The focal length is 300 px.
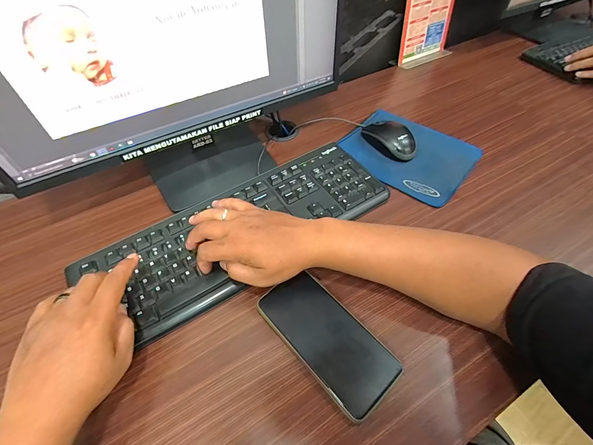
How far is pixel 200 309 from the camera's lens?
0.366 m

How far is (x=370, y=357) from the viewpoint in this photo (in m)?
0.324

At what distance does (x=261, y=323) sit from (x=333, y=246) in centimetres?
12.8

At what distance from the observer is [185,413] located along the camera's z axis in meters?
0.306

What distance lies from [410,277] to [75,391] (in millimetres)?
325

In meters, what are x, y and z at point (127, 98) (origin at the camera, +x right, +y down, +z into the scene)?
(-0.212, -0.156, 0.380)

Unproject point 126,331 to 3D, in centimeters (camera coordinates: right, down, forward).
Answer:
(-17.2, 11.0, 30.6)

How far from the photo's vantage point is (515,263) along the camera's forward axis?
0.989 ft

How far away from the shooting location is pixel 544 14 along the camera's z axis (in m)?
0.834

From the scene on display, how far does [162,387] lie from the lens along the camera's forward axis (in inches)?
12.59

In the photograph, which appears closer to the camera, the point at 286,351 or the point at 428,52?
the point at 286,351

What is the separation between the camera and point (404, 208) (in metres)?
0.484

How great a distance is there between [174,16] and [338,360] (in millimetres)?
429

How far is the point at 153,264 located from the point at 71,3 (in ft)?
0.946

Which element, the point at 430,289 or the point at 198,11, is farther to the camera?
the point at 198,11

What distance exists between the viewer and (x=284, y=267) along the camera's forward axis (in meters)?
0.330

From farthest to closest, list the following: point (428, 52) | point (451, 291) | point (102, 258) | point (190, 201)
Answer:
point (428, 52) → point (190, 201) → point (102, 258) → point (451, 291)

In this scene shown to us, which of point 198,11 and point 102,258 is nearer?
point 198,11

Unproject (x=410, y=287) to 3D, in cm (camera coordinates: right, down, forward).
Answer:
(12.6, 7.2, 33.4)

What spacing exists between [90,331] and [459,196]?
0.499 m

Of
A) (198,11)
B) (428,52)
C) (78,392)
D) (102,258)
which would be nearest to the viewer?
(78,392)

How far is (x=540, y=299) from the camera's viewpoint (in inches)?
10.71
